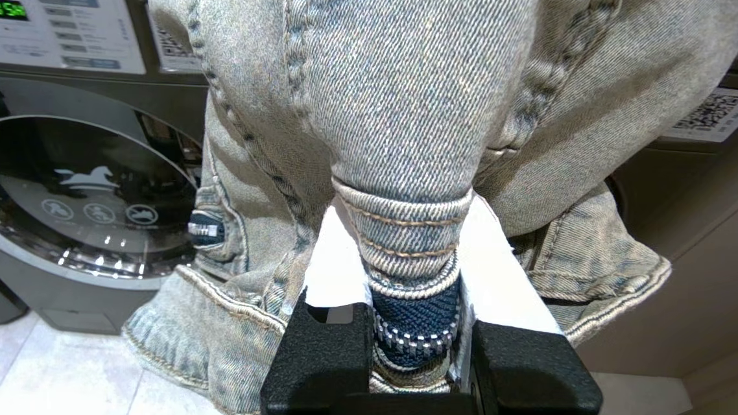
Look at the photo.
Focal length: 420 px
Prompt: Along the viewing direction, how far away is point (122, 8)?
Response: 0.480m.

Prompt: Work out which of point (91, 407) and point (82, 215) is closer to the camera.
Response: Point (82, 215).

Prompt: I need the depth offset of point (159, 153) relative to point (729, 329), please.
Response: -0.373m.

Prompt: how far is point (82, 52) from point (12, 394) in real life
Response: 1.005m.

